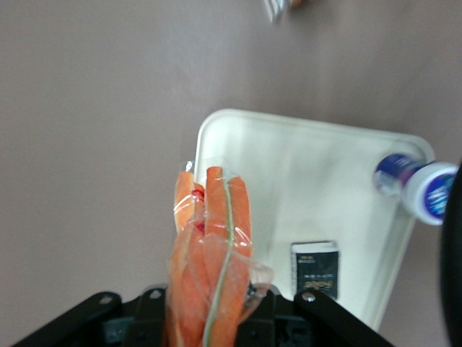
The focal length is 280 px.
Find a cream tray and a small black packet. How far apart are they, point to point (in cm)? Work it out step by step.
Cream tray: at (317, 181), depth ≈ 33.4 cm
Small black packet: at (315, 270), depth ≈ 33.4 cm
Offset in the image plane ≈ 10.6 cm
Depth offset = 33.4 − 33.4 = 0.0 cm
Distance = √(offset in the image plane² + depth offset²) = √(10.6² + 0.0²) = 10.6 cm
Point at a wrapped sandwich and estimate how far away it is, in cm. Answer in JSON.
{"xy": [211, 268], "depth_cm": 11.3}
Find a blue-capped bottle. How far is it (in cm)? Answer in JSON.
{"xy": [419, 188], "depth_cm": 24.6}
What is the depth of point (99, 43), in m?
0.296
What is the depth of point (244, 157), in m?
0.325
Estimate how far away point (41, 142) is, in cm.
32.3
